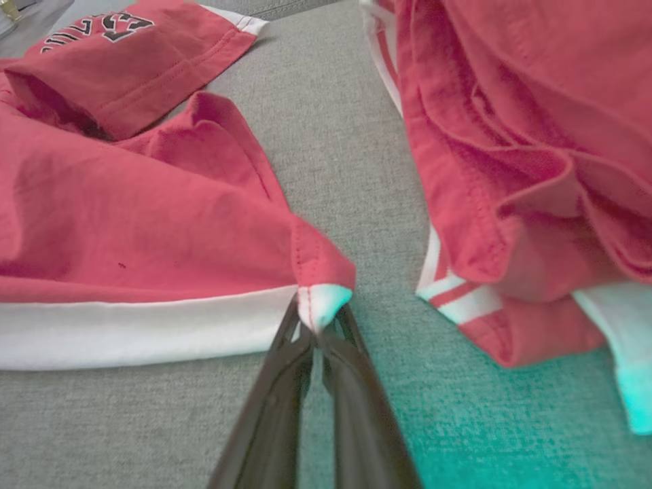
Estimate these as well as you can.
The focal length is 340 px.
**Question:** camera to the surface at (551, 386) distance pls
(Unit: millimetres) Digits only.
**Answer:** 86

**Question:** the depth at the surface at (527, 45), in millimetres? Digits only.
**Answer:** 89

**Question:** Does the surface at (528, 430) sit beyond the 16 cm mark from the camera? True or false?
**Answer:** false

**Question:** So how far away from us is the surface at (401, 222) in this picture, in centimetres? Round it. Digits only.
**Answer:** 12

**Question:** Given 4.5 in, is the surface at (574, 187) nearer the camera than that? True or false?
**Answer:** true

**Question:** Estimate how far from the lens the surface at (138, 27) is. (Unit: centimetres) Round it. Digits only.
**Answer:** 19

